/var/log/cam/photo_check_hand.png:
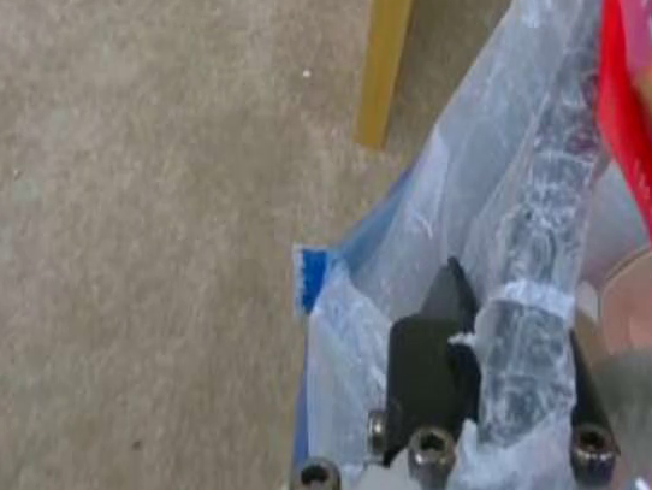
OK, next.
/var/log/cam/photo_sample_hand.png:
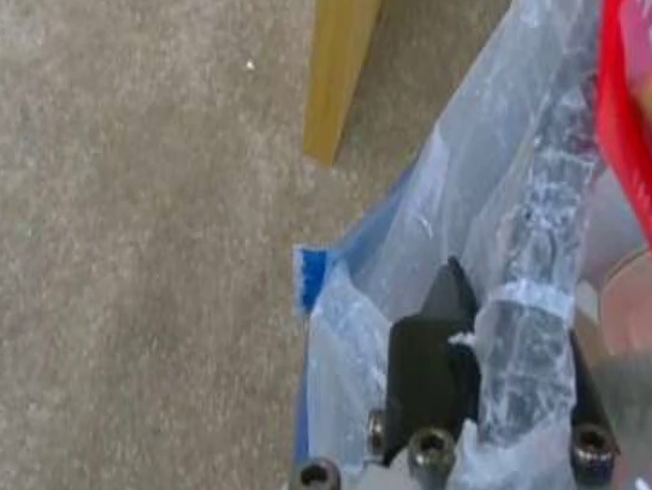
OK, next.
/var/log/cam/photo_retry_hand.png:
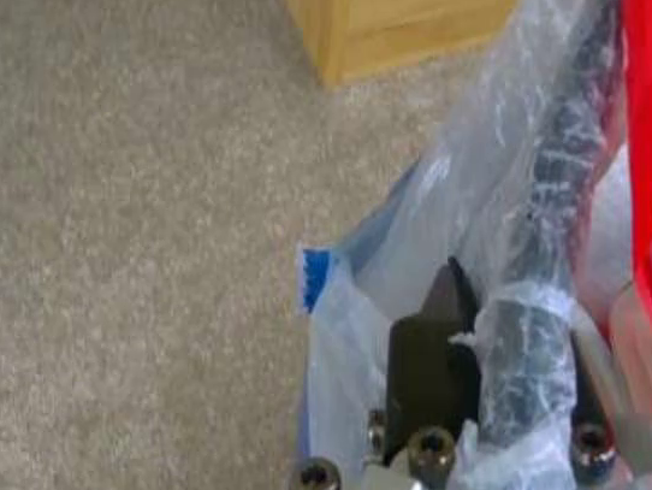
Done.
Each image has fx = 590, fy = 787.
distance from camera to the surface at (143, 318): 17.0 inches
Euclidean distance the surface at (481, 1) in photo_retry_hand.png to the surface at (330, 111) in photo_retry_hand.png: 6.9 inches
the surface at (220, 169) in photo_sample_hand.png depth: 17.5 inches
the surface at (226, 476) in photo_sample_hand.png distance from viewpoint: 14.2 inches
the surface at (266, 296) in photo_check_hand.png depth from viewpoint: 18.5 inches
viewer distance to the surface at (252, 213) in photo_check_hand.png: 19.8 inches
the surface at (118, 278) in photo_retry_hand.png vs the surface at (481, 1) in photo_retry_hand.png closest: The surface at (118, 278) in photo_retry_hand.png
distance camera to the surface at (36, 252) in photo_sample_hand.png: 16.0 inches
